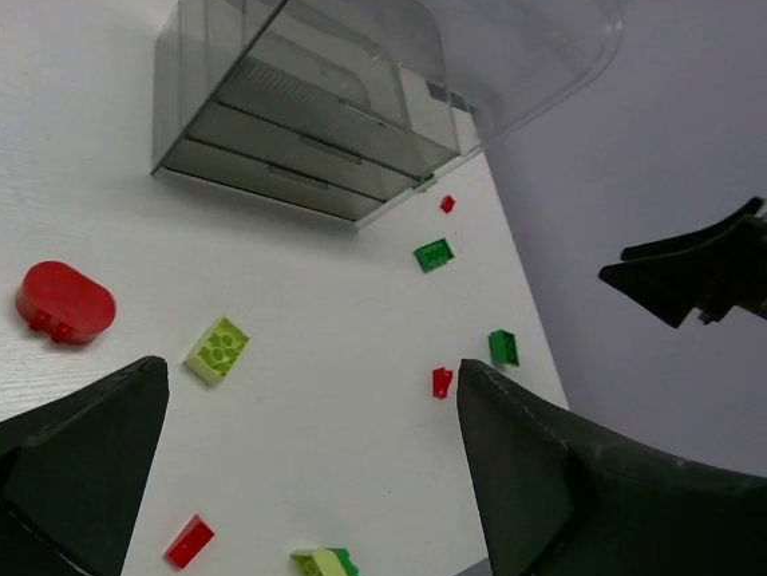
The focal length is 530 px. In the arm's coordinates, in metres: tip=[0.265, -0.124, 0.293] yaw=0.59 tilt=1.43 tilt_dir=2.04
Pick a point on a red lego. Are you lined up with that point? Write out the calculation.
Red lego: pixel (197, 533)
Going straight down, the gripper lands at: (46, 493)
Offset right in the picture ≈ 0.105 m
Offset up in the picture ≈ -0.018 m
Picture right, in the arm's axes = (cos(yaw), sin(yaw)) = (cos(0.59), sin(0.59)) = (0.831, 0.556)
Picture up, in the arm's axes = (-sin(yaw), cos(yaw)) = (-0.556, 0.831)
Move = offset right * picture right + offset up * picture up = 0.105 * (0.831, 0.556) + (-0.018) * (-0.556, 0.831) = (0.097, 0.043) m
Goal = tip + move = (0.265, -0.124) + (0.097, 0.043) = (0.362, -0.081) m
Length of the move = sqrt(0.097^2 + 0.043^2) = 0.106 m
Lined up (within 0.02 m)? 0.106 >= 0.02, so no
